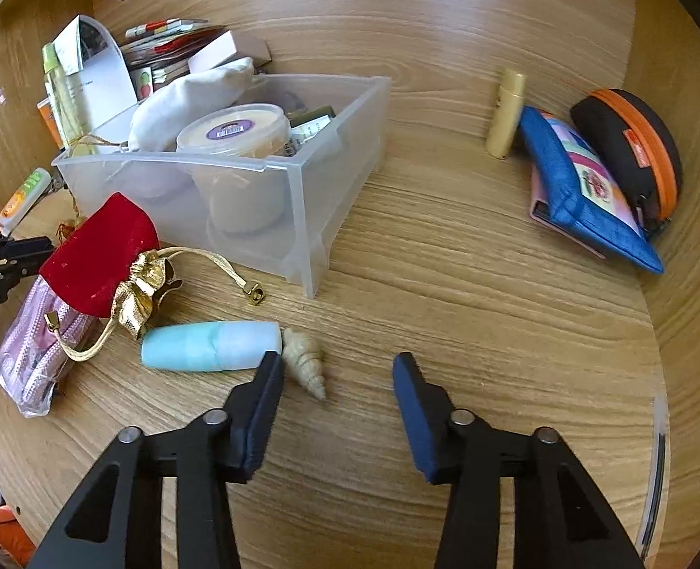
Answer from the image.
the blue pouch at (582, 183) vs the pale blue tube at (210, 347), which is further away The blue pouch is further.
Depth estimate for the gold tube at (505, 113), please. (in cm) Its depth is about 23.1 centimeters.
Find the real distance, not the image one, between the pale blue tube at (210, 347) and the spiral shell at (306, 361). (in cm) Roughly 4.4 centimeters.
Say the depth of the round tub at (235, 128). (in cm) Estimated at 14.5 centimeters.
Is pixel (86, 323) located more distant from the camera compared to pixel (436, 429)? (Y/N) Y
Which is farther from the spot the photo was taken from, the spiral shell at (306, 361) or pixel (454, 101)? The farther one is pixel (454, 101).
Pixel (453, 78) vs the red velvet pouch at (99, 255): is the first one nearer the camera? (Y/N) N
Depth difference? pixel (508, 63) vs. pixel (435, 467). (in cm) 16.2 centimeters farther.
